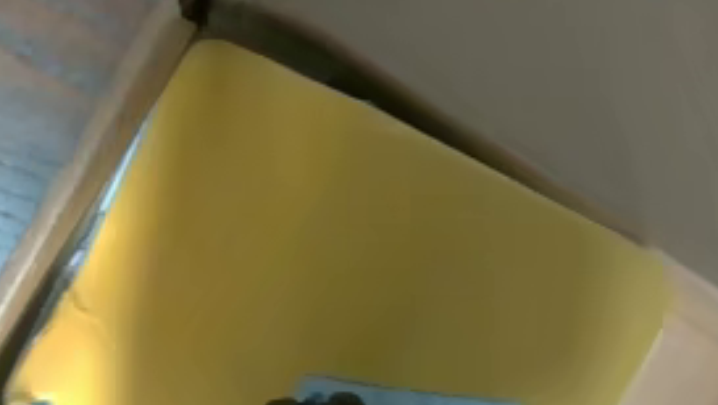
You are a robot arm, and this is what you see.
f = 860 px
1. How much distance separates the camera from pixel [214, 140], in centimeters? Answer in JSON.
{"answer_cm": 10.4}
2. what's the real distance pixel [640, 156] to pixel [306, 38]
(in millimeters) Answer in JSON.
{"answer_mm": 59}
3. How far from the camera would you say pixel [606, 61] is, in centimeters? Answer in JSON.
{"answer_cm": 14.6}
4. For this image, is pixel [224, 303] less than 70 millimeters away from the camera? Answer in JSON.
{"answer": false}
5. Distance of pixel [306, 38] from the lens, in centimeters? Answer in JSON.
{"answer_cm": 11.8}
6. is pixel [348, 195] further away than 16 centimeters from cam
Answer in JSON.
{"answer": false}
